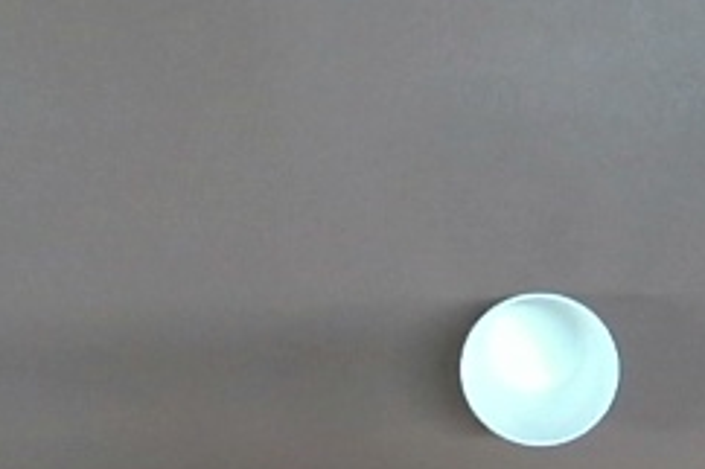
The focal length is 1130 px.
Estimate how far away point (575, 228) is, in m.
0.620
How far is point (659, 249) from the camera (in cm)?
61.9
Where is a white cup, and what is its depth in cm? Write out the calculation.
Position in the image: (537, 351)
Opposite edges: (461, 369), (619, 369)
Size in pixels = 619 - 461 = 158 px
Actual size ≈ 8.1 cm
Depth = focal length × actual size / size in pixels = 1130 × 8.1 / 158 = 57.9 cm
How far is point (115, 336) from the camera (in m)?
0.648
